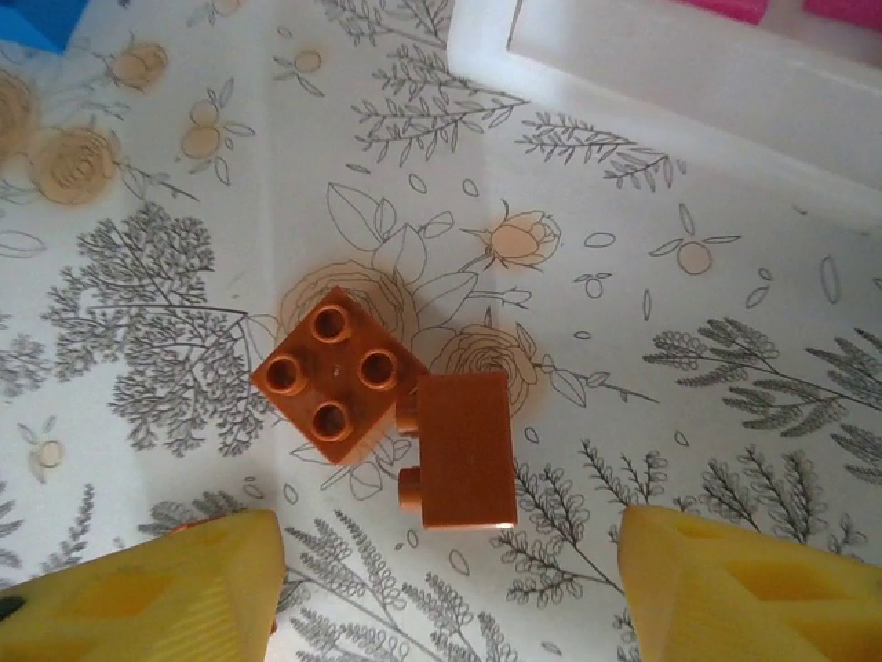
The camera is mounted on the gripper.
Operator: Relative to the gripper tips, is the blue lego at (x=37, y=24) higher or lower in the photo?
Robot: Higher.
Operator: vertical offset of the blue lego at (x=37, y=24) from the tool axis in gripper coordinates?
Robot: Up: 88 mm.
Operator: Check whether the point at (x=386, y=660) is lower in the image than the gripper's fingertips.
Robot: Yes.
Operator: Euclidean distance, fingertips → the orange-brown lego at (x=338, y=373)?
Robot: 50 mm.
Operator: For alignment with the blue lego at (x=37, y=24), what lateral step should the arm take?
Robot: Left: 131 mm.
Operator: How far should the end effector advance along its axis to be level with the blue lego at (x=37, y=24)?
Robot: 129 mm.
